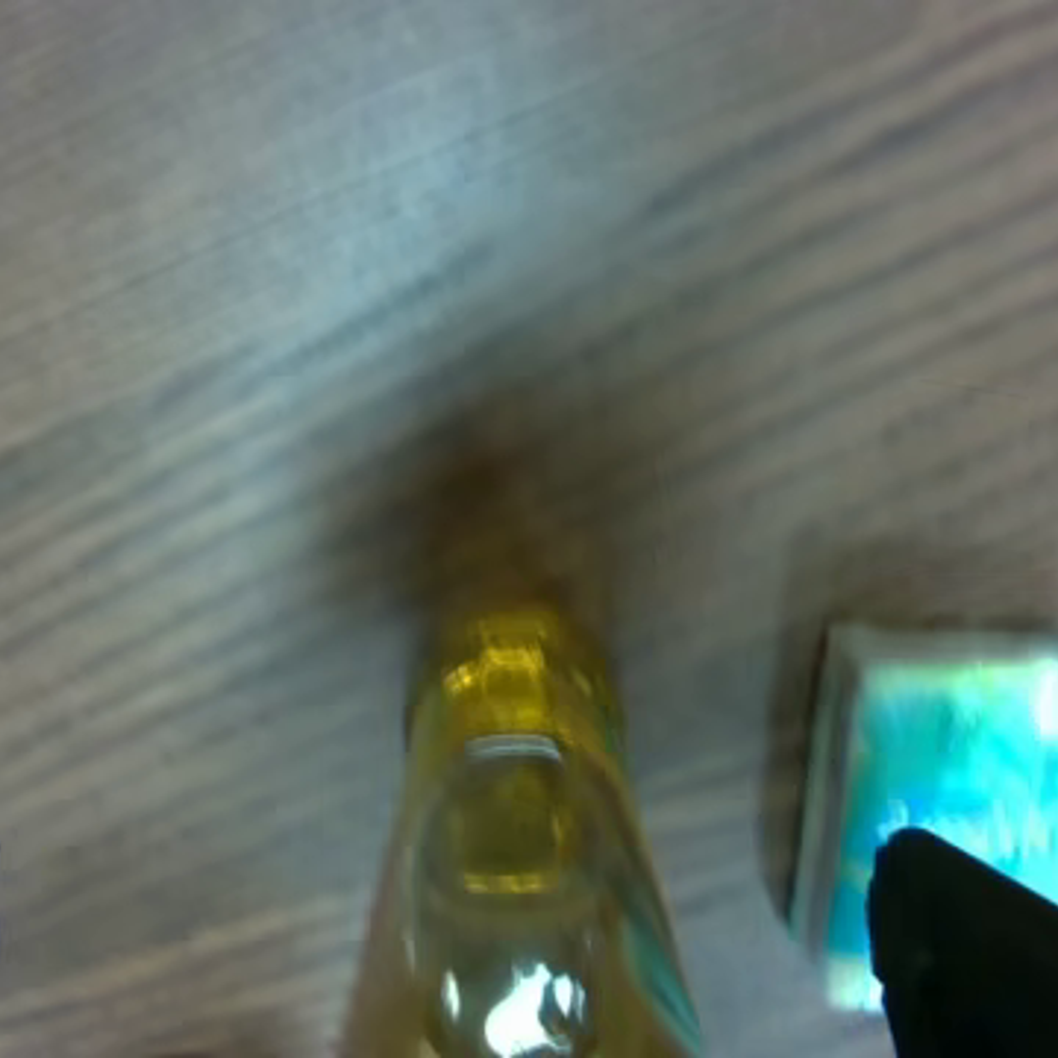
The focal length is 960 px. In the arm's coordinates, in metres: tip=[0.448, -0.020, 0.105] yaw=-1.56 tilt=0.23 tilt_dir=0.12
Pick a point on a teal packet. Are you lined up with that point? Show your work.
Teal packet: at (971, 733)
Spot straight below the gripper: (472, 589)
Gap right in the image ~ 0.093 m
Gap up in the image ~ -0.020 m
Image right, in the arm's axes = (cos(yaw), sin(yaw)) = (cos(-1.56), sin(-1.56)) = (0.011, -1.000)
Image up, in the arm's axes = (-sin(yaw), cos(yaw)) = (1.000, 0.011)
Move = gap right * image right + gap up * image up = 0.093 * (0.011, -1.000) + (-0.020) * (1.000, 0.011) = (-0.019, -0.093) m
Target = tip + move = (0.448, -0.020) + (-0.019, -0.093) = (0.429, -0.113) m
Length of the move = sqrt((-0.019)**2 + (-0.093)**2) = 0.095 m
Lined up (within 0.02 m)? 0.095 >= 0.02, so no
